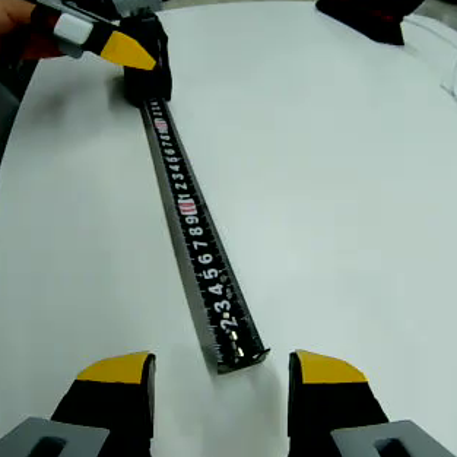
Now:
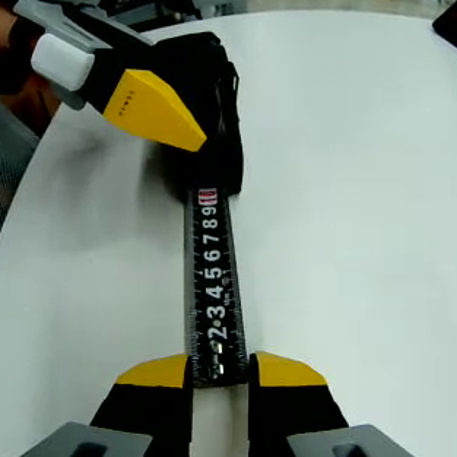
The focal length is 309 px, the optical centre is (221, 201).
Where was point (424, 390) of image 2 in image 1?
[306, 171]
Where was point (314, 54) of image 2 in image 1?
[217, 31]
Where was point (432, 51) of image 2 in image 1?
[316, 25]
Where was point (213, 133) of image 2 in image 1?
[157, 63]
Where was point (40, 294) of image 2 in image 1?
[48, 168]
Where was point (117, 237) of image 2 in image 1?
[99, 129]
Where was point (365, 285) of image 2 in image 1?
[255, 128]
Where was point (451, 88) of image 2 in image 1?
[321, 41]
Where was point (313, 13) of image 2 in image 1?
[218, 6]
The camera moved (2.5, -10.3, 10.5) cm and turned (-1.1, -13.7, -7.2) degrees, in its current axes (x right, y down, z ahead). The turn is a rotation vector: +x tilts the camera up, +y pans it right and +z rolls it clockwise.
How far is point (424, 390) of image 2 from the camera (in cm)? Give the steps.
In image 1: (306, 171)
Lens distortion: too large to triangulate
Depth ≈ 10.1 cm
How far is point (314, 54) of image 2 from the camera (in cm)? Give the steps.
In image 1: (217, 31)
Lens distortion: too large to triangulate
Depth ≈ 31.2 cm
